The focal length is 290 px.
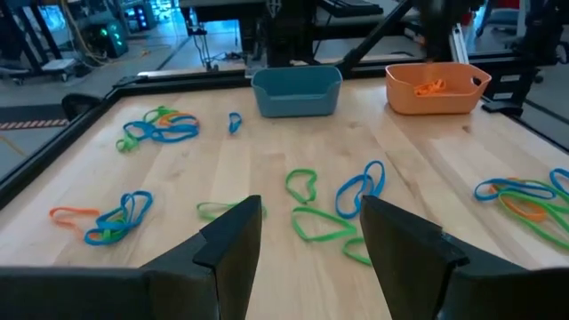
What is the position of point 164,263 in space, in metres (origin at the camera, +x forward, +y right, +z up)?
(0.060, -0.026, -0.021)

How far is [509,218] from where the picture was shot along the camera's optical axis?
292 mm

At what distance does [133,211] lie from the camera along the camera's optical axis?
1.079 feet

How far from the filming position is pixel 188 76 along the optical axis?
67.6cm

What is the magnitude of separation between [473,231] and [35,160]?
1.842 ft

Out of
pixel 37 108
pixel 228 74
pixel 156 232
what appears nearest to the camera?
pixel 156 232

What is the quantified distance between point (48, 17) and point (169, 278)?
5.087 metres

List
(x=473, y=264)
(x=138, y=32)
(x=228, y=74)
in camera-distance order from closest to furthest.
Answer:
(x=473, y=264) < (x=228, y=74) < (x=138, y=32)

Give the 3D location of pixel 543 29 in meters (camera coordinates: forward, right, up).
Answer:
(0.636, 0.571, 0.296)

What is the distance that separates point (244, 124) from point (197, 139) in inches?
3.24

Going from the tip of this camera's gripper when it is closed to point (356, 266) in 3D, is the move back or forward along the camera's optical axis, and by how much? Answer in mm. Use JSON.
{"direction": "forward", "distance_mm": 147}

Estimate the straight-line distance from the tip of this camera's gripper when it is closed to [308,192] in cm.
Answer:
23.4

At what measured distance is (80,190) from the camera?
1.203 feet

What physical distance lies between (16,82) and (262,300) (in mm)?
4753

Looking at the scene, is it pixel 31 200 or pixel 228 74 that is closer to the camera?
pixel 31 200

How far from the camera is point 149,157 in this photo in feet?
1.389

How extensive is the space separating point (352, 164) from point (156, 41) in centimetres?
554.0

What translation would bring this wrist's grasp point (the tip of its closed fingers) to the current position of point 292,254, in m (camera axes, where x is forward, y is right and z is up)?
(0.161, -0.004, -0.067)

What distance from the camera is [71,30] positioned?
370.8 cm

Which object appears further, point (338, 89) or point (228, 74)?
point (228, 74)

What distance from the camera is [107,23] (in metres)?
4.073

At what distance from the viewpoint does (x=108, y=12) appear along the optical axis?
14.264ft

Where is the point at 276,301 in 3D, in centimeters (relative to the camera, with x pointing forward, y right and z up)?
(23.3, -0.9, -11.3)

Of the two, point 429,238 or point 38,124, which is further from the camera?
point 38,124

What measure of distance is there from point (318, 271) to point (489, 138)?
344 mm

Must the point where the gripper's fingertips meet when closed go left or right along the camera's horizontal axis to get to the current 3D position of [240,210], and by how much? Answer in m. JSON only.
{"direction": "left", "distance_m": 0.025}

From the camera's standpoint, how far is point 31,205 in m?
0.348
